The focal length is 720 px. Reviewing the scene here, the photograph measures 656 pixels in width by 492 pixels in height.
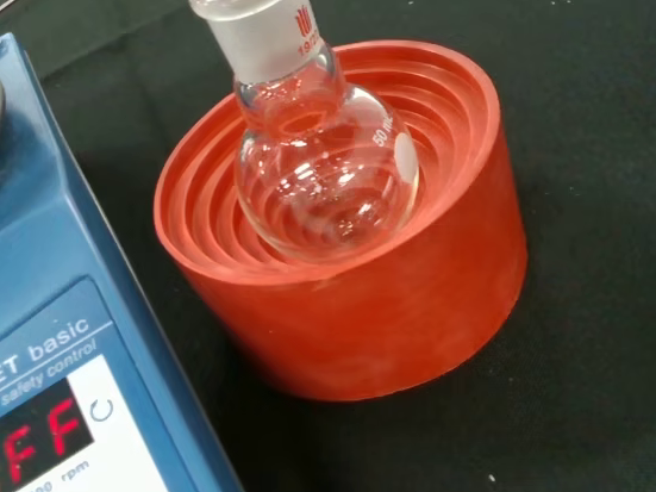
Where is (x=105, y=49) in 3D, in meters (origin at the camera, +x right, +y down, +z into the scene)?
(-0.120, -0.106, 0.392)

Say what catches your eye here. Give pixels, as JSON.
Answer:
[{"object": "red ring", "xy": [353, 301]}, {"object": "little glass flask", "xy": [317, 161]}]

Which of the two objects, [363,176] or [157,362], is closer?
[157,362]

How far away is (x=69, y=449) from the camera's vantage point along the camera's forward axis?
5.75 inches

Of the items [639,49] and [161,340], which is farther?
[639,49]

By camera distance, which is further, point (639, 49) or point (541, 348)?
point (639, 49)

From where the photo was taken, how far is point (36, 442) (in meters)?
0.148

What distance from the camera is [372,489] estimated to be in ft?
0.565

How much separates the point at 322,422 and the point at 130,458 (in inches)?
2.33

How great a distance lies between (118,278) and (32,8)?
372 mm

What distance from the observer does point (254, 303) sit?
0.166 meters

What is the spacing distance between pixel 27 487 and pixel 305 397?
7.4 centimetres

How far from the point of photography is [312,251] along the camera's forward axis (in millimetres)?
185

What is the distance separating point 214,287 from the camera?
17.0 cm

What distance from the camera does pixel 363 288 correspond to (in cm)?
16.0

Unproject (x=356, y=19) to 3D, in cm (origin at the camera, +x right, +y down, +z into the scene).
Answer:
(1.3, -10.3, 33.1)

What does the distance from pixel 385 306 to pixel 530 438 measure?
46mm

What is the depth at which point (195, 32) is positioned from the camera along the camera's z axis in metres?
0.373
